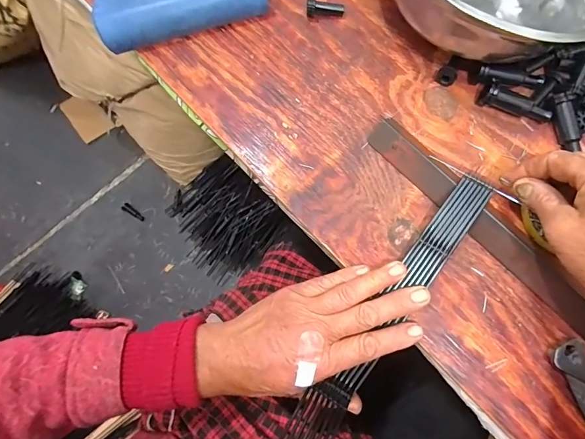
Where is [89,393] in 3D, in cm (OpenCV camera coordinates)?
(-14.4, 12.4, 28.3)

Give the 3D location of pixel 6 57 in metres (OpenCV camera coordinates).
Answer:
(-0.830, -0.477, 1.150)

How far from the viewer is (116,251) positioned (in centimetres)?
112.7

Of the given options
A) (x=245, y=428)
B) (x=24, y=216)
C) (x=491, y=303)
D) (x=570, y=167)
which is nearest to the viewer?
(x=570, y=167)

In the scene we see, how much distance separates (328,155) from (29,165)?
1157 mm

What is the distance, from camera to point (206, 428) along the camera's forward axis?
0.396 metres

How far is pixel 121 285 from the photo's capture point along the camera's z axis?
3.613ft

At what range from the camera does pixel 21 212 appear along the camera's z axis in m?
1.167

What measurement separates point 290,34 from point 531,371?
0.383m

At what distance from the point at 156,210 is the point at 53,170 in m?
0.340

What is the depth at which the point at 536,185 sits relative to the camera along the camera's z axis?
278 millimetres

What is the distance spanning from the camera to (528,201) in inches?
11.15

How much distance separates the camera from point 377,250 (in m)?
0.323

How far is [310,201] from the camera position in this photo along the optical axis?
332 millimetres

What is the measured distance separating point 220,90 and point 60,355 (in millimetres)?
258

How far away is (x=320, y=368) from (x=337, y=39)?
1.020ft

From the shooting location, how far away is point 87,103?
123.6 centimetres

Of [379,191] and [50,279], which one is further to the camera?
[50,279]

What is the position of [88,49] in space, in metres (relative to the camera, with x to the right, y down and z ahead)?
(-0.382, -0.323, 0.728)

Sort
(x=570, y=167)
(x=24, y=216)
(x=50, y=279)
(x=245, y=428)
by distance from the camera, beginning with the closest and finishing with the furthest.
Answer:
(x=570, y=167)
(x=245, y=428)
(x=50, y=279)
(x=24, y=216)

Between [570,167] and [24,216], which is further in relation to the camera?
[24,216]

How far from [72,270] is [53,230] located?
0.452 feet

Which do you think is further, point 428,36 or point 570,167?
point 428,36
